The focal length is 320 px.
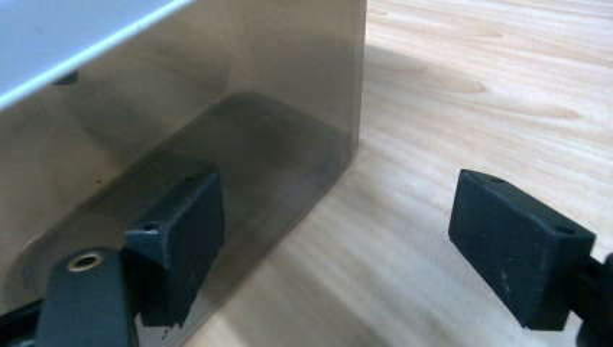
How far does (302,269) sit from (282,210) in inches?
1.30

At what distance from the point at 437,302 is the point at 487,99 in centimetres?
13.2

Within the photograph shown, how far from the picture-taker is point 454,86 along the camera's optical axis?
206 mm

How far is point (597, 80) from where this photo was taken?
0.186 meters

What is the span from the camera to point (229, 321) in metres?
0.138

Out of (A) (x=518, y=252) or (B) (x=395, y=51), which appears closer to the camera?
(A) (x=518, y=252)

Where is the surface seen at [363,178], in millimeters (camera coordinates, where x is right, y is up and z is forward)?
(32, -3, 173)

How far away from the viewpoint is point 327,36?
12.7 centimetres

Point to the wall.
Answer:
(217, 101)

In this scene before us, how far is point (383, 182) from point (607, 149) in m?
0.111

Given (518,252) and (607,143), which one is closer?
(518,252)

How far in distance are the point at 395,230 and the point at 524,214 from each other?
3.18 inches

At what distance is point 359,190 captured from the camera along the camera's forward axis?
0.168m

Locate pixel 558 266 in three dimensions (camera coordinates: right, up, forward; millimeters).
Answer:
(53, -20, 65)

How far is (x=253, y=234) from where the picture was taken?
0.160 metres

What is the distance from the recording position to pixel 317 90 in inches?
5.52

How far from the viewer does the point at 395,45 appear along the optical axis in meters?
0.248

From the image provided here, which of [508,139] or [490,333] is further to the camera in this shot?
[508,139]
